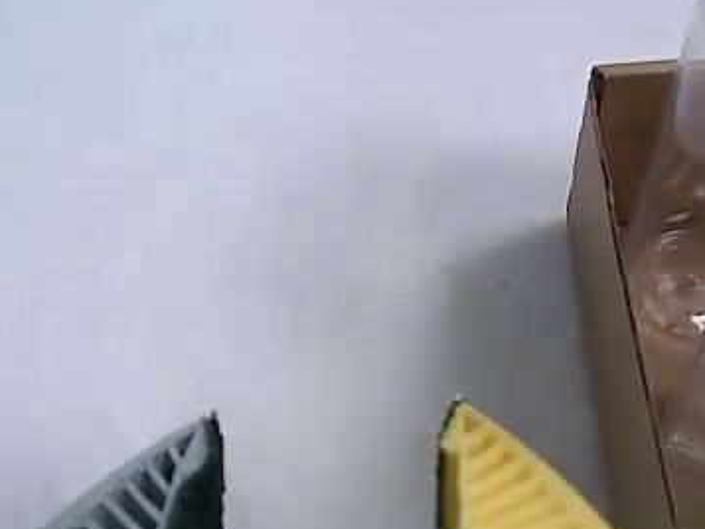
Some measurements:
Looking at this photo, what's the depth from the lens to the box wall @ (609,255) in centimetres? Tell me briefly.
Maybe 19.8 cm.
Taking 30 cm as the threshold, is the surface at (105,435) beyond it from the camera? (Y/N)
N
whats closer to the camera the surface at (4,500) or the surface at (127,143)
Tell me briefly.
The surface at (4,500).
